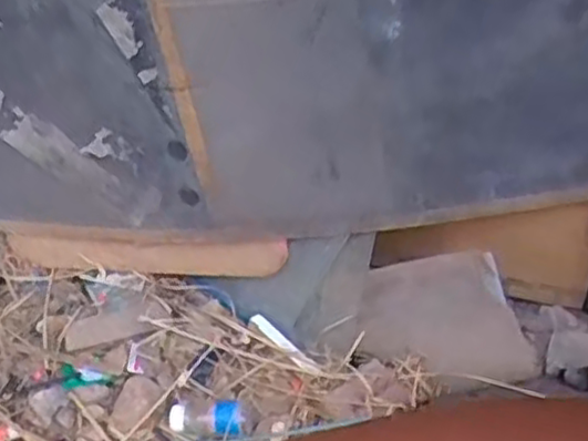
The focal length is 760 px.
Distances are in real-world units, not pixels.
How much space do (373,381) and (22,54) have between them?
59.2 centimetres

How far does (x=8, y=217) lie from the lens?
3.625ft

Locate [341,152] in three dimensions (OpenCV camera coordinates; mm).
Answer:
(56, -80, 893)

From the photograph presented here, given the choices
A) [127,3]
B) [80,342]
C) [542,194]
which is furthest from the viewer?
[80,342]

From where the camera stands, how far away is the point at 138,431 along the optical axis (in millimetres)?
919

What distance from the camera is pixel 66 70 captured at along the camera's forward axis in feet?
2.96

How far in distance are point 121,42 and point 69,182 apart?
9.56 inches

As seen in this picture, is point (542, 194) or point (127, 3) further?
point (542, 194)

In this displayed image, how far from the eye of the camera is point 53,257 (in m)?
1.10

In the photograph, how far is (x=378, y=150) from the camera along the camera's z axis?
86.9 centimetres

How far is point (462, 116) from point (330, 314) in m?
0.30

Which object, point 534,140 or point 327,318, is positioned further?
point 327,318

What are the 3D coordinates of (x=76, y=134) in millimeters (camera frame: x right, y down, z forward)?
(-273, -108, 946)

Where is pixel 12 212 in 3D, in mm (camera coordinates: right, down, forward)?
(-411, -12, 1095)

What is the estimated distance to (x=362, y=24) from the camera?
2.456 feet

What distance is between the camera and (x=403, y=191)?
0.89 metres

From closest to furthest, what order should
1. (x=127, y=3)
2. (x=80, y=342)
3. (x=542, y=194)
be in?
(x=127, y=3), (x=542, y=194), (x=80, y=342)

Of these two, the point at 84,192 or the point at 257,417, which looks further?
the point at 84,192

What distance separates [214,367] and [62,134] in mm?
355

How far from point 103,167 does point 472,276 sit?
0.48 metres

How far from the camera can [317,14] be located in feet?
2.53

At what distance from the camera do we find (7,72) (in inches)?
37.76

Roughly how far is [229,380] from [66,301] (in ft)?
0.86
